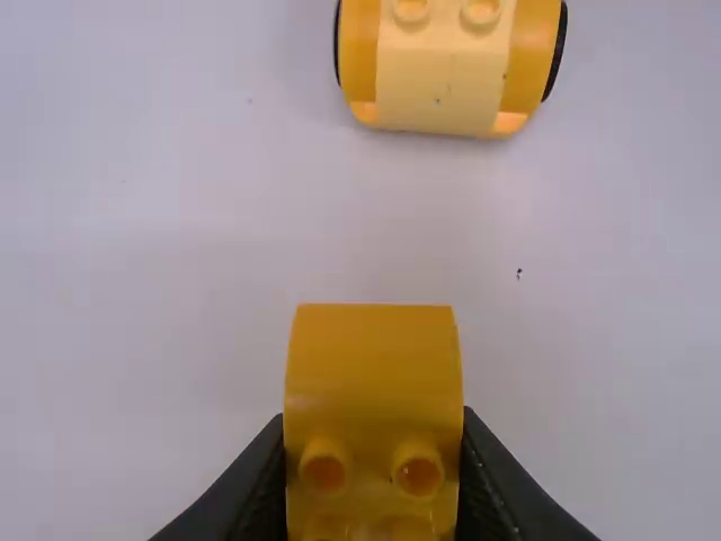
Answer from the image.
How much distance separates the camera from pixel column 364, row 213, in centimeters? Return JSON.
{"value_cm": 15.2}
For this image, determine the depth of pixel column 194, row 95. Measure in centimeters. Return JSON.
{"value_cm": 15.4}
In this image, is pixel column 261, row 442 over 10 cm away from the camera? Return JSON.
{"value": false}
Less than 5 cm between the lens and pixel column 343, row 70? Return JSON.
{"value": false}
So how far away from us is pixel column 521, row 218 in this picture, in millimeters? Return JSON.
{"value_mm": 145}
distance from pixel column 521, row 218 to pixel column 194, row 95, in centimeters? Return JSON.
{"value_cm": 12.1}
